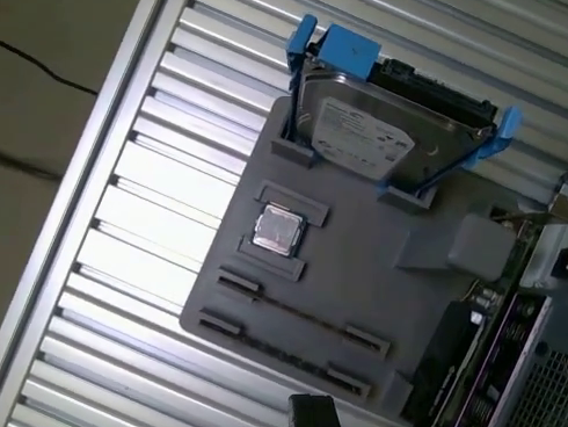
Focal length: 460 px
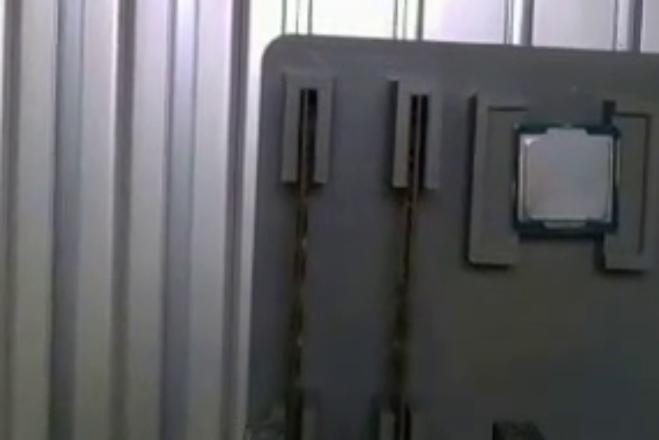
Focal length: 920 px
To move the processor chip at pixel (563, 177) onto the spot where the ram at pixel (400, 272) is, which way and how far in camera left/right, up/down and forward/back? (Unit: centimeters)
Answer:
Left: 5.4 cm / down: 3.3 cm / forward: 1.0 cm.
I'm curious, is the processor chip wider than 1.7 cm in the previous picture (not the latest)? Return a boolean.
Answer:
True
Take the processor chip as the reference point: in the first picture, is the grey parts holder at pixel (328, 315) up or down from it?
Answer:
Down.
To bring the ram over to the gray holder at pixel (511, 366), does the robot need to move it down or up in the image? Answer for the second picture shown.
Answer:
Down.
